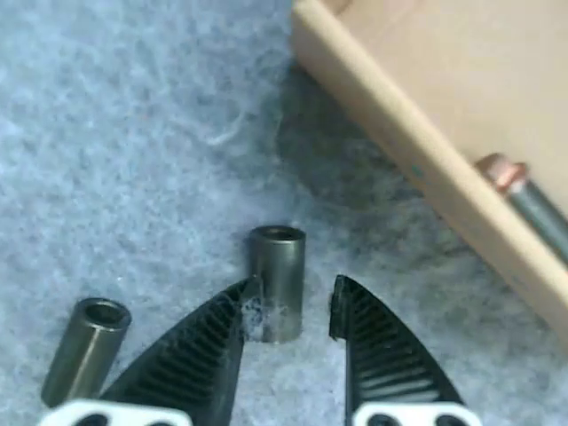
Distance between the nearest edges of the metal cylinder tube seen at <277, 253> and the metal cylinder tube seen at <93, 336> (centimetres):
5
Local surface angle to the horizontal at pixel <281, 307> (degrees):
23
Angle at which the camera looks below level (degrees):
79
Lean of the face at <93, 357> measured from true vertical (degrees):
66
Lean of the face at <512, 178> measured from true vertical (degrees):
61
